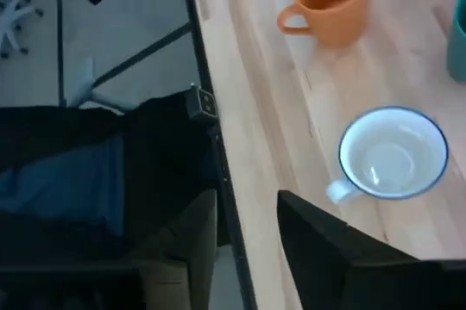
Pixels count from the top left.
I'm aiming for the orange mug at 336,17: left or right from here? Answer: Right.
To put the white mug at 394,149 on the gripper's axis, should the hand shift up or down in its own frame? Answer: Down.
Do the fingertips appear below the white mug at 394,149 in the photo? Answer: Yes.
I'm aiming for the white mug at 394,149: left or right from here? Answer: Right.
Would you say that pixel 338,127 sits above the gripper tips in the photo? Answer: Yes.
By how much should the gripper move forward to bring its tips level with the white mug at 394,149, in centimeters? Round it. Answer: 15cm.
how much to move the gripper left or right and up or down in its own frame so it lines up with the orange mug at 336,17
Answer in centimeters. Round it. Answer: Right: 11cm, up: 9cm.
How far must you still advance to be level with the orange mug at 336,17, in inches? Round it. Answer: 10in.
